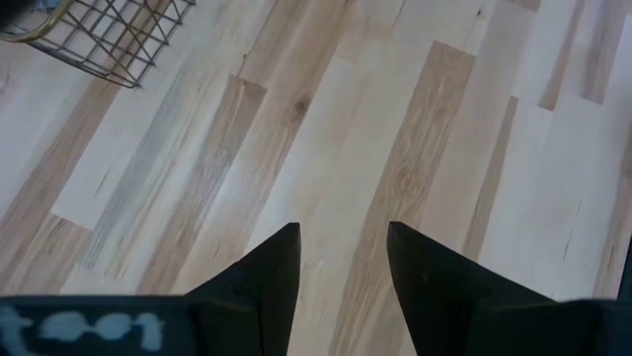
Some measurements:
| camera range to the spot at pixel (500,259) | 0.285 meters |
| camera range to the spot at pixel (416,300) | 0.083 meters |
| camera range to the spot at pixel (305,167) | 0.295 meters |
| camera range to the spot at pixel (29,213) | 0.281 meters |
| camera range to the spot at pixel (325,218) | 0.288 meters |
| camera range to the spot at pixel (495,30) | 0.325 meters |
